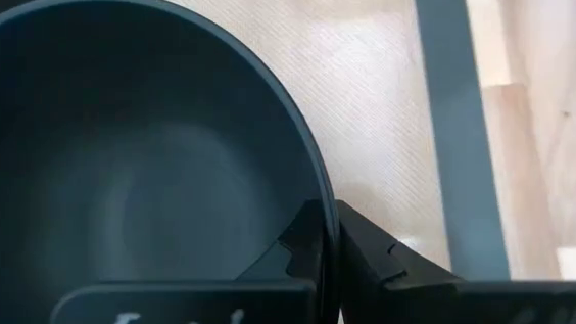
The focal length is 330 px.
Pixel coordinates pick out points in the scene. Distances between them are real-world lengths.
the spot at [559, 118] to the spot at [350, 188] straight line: 0.108 m
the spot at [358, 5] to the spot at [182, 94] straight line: 0.112 m
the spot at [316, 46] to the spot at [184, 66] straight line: 0.084 m
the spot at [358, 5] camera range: 0.181 m
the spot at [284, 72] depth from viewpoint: 0.180 m
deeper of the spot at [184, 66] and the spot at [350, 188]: The spot at [350, 188]
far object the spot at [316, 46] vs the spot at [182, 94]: The spot at [316, 46]
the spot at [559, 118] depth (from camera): 0.157 m
